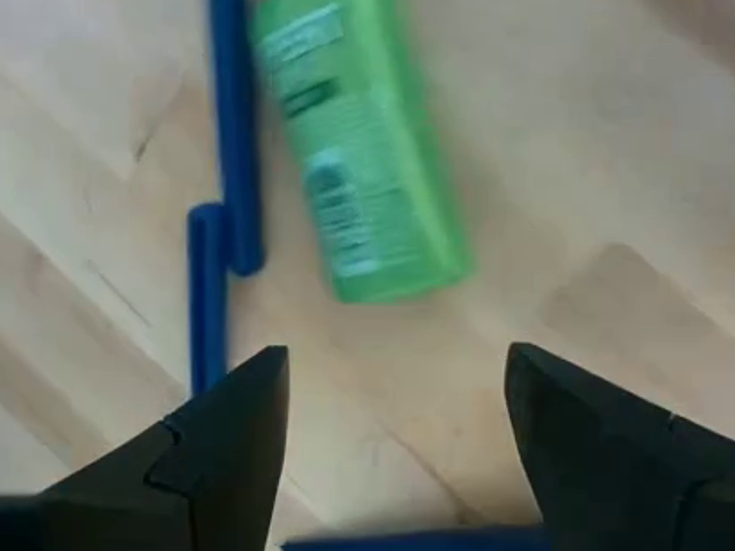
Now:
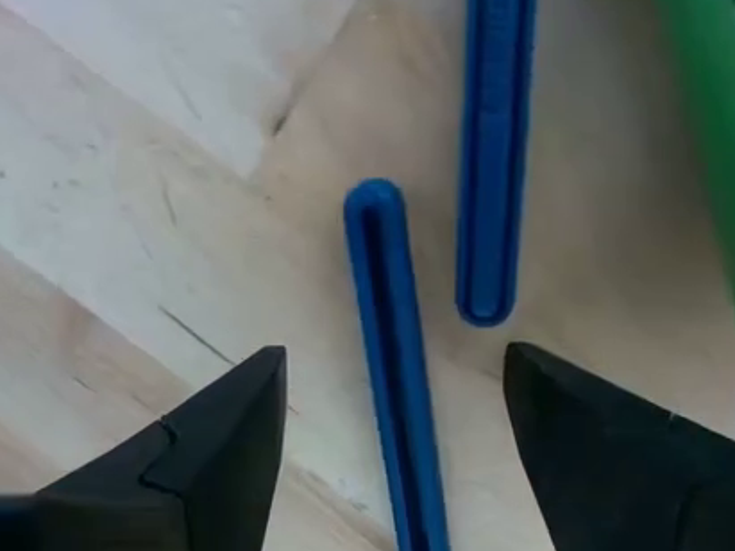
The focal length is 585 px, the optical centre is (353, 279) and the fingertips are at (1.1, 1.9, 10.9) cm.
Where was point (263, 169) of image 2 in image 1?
[133, 179]
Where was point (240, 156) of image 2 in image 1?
[122, 169]
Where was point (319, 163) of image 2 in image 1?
[159, 177]
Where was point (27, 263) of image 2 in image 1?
[9, 218]
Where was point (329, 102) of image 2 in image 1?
[164, 145]
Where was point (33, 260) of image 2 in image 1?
[13, 219]
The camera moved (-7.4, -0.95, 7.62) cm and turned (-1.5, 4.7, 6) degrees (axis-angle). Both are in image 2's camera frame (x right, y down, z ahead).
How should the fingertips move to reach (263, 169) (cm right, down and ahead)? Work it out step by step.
Same point in image 1: (133, 179)
Lens distortion: small
Without the rotation = (133, 179) rotated by (1.5, -4.7, -6) degrees = (65, 186)
Disparity in x = 65 - 263 = -198 px
Pixels from centre = 65 - 353 = -288 px
Depth = (focal length * move right - pixels from centre * move ahead) / disparity = (585 * (-7.4) - (-288) * 7.62) / (-198) = (-4329 - (-2194.56)) / (-198) = -2134.44 / (-198) = 10.8 cm
Right of the camera = (x - centre x) * depth / focal length = (263 - 353) * 10.8 / 585 = -1.7 cm
Down from the camera = (y - centre y) * depth / focal length = (169 - 279) * 10.8 / 585 = -2.0 cm
From the fingertips = (right, down, depth) - fingertips = (-1.7, -2.0, 10.8) - (1.1, 1.9, 10.9) = (-2.8, -3.9, -0.1) cm
Between the fingers? no
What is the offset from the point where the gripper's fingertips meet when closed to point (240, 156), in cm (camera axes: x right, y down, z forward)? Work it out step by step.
Same point in image 1: (122, 169)
Lens distortion: small
Without the rotation = (122, 169) rotated by (1.5, -4.7, -6) degrees = (52, 177)
Disparity in x = 52 - 240 = -188 px
Pixels from centre = 52 - 353 = -301 px
Depth = (focal length * move right - pixels from centre * move ahead) / disparity = (585 * (-7.4) - (-301) * 7.62) / (-188) = (-4329 - (-2293.62)) / (-188) = -2035.38 / (-188) = 10.8 cm
Right of the camera = (x - centre x) * depth / focal length = (240 - 353) * 10.8 / 585 = -2.1 cm
Down from the camera = (y - centre y) * depth / focal length = (156 - 279) * 10.8 / 585 = -2.3 cm
From the fingertips = (right, down, depth) - fingertips = (-2.1, -2.3, 10.8) - (1.1, 1.9, 10.9) = (-3.2, -4.2, -0.1) cm
Between the fingers? no
